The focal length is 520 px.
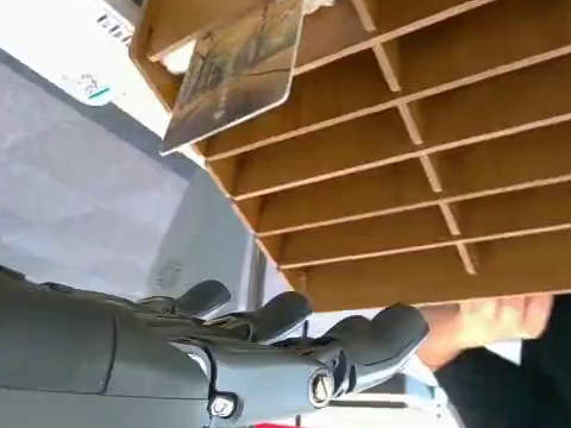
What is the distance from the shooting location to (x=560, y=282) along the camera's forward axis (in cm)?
23.9

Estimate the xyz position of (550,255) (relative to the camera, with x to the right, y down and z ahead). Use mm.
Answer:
(124, 19, 245)

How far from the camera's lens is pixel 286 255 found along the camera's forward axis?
0.290 metres

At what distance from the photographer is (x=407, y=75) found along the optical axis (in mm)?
204

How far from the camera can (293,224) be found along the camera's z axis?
0.269 metres

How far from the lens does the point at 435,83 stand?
0.641 feet

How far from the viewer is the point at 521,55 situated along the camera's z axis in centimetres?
18.1

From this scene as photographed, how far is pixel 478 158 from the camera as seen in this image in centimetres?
22.8

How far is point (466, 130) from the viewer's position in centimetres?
20.8

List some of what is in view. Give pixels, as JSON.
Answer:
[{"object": "card", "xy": [238, 67]}, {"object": "rack", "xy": [524, 89]}]
